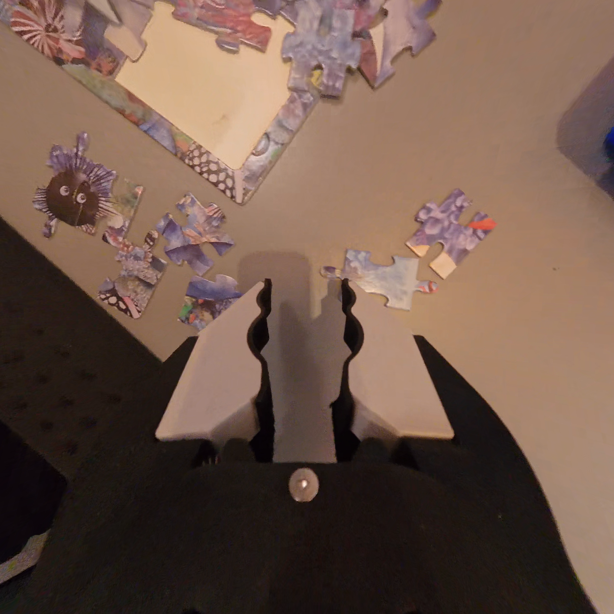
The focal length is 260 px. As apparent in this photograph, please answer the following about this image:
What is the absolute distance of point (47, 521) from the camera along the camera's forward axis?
0.290 metres

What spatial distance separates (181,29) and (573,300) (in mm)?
306

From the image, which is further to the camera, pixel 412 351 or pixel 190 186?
pixel 190 186

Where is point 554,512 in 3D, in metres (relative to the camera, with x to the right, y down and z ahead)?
(0.166, 0.138, 0.173)

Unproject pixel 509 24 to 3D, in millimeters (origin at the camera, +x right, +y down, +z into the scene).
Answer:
(122, -170, 155)

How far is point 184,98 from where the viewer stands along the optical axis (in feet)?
0.556

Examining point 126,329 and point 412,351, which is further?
point 126,329

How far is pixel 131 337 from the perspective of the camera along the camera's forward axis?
0.594ft

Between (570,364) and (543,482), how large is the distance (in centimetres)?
8.2

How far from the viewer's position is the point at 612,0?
0.493 feet

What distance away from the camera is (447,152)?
0.533 feet

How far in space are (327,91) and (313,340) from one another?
15.9cm

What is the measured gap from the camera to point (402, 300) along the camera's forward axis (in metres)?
0.170

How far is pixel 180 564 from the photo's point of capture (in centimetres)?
4.0

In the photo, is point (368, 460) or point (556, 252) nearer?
point (368, 460)

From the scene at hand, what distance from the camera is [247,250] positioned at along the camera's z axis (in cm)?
17.5

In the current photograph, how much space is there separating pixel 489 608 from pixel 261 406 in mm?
54

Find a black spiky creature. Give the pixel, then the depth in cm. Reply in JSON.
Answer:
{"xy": [76, 199], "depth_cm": 17.8}
